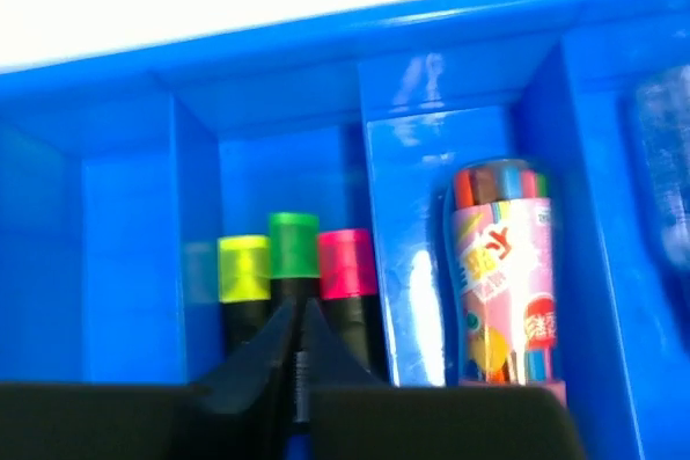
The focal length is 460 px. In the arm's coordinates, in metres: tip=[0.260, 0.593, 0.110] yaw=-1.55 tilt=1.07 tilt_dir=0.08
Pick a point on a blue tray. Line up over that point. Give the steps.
Blue tray: at (102, 170)
Where the gripper would land: (325, 320)
Error right in the picture ≈ -0.128 m
Error up in the picture ≈ 0.085 m
Picture right, in the arm's axes = (cos(yaw), sin(yaw)) = (cos(-1.55), sin(-1.55)) = (0.021, -1.000)
Picture up, in the arm's axes = (-sin(yaw), cos(yaw)) = (1.000, 0.021)
Move = error right × picture right + error up × picture up = -0.128 × (0.021, -1.000) + 0.085 × (1.000, 0.021) = (0.082, 0.130) m
Goal = tip + move = (0.260, 0.593) + (0.082, 0.130) = (0.342, 0.723) m
Distance to move = √(0.082² + 0.130²) = 0.154 m
Lined up before moving (within 0.02 m)? 0.154 ≥ 0.02, so no
